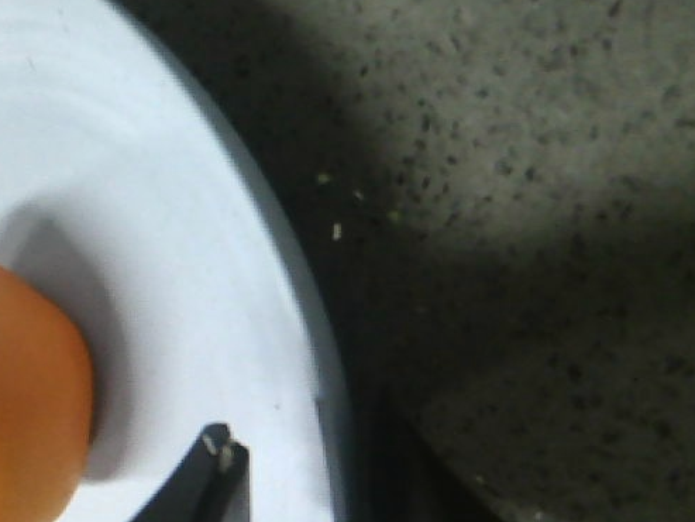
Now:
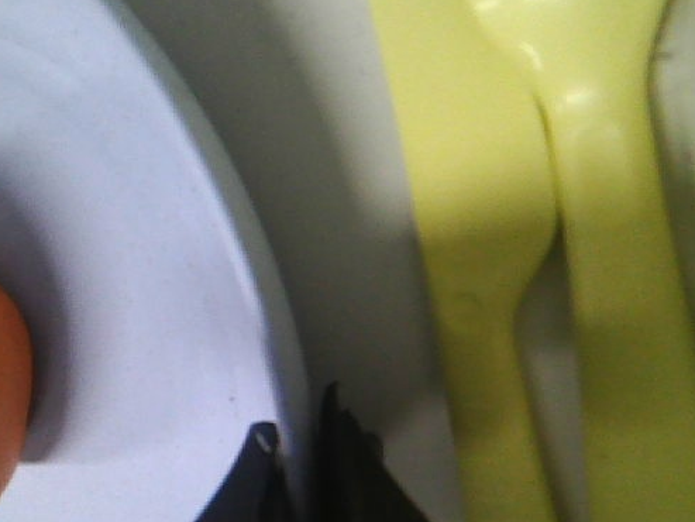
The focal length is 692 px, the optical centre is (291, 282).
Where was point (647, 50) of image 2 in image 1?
out of view
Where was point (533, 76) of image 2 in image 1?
out of view
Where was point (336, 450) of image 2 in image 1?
on the gripper
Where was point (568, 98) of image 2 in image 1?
out of view
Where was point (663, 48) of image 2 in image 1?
out of view
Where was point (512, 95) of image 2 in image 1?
out of view
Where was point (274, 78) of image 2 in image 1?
out of view
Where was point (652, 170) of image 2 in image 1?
out of view
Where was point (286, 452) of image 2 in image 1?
on the gripper
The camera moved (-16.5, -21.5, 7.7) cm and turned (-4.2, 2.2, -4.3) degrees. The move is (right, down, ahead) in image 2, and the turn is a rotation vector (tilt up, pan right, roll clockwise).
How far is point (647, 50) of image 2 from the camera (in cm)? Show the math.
Same point in image 1: out of view, so can't triangulate
Depth ≈ 8.3 cm
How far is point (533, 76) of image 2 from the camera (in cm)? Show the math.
Same point in image 1: out of view, so can't triangulate
Depth ≈ 9.3 cm
